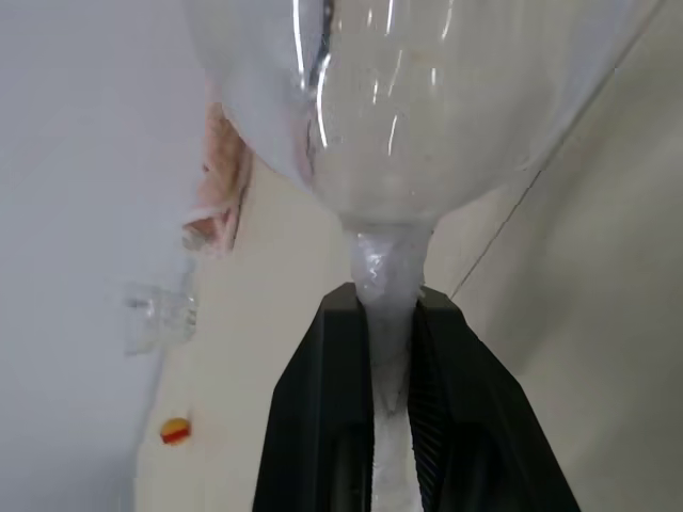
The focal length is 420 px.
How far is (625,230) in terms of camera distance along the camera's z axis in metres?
0.091

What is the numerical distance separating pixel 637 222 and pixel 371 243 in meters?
0.060

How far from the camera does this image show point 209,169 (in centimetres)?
37.1

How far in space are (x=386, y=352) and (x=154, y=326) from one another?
468mm

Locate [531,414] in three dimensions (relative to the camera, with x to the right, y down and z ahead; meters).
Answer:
(0.029, 0.023, 0.063)

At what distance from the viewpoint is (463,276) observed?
0.446 feet

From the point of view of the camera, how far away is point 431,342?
7.1 centimetres

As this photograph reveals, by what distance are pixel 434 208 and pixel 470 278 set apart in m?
0.066

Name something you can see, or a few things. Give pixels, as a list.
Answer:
- wine glass (415, 108)

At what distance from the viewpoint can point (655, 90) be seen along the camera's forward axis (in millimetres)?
88

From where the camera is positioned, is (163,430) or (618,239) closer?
(618,239)

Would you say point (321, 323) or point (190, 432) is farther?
point (190, 432)

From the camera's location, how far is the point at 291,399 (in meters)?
0.063

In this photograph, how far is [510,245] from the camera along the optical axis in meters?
0.121

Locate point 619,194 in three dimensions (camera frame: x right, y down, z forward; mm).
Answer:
(63, -14, 93)

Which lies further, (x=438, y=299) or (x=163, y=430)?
(x=163, y=430)

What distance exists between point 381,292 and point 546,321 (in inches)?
2.09

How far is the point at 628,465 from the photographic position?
0.086m
